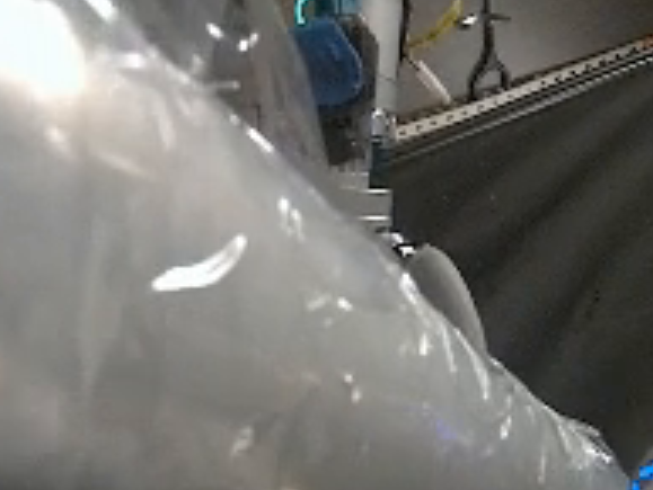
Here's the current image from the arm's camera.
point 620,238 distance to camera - 99 cm
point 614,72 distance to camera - 128 cm
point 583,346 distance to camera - 87 cm
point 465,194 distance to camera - 115 cm
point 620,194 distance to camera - 106 cm
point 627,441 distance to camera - 76 cm
